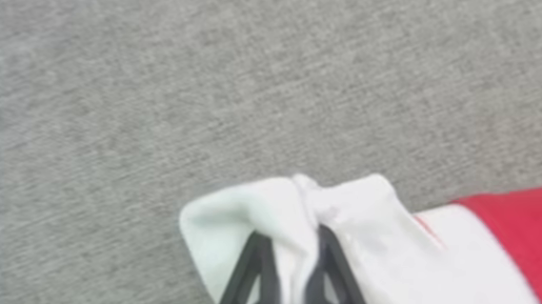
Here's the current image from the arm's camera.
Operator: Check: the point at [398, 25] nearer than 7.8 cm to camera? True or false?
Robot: false
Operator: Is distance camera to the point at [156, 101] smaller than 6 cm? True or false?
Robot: false
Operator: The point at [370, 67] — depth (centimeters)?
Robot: Estimated at 12.7 cm.
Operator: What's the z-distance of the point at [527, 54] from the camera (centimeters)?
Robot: Its depth is about 12.4 cm.
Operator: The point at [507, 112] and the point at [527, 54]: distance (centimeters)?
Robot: 1.5 cm
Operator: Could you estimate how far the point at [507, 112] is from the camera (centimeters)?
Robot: The depth is 12.1 cm.
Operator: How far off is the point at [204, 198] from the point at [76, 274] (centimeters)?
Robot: Somewhere around 3.8 cm.
